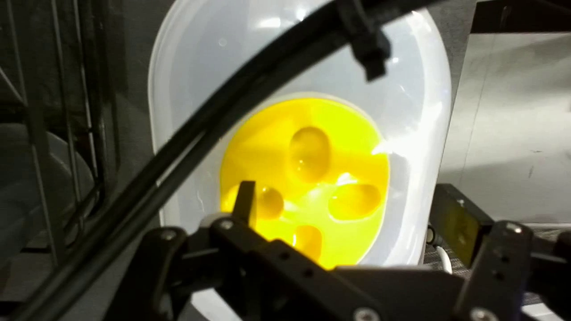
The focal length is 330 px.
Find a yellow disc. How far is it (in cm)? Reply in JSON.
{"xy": [302, 150], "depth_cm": 17.0}
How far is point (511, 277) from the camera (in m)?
0.085
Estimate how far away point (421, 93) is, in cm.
24.6
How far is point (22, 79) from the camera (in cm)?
13.0
